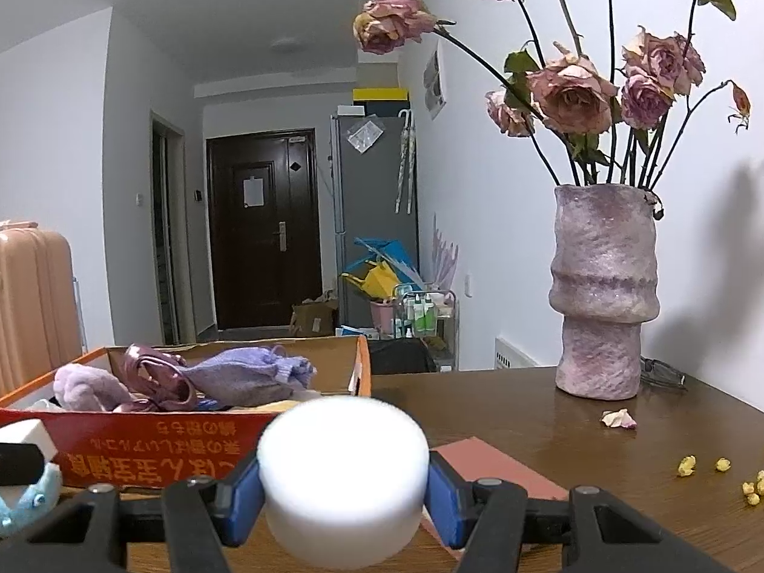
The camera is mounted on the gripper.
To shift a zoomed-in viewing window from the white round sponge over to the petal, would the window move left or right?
Right.
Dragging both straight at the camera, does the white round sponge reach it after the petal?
No.
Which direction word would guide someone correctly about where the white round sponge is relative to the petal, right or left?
Left.
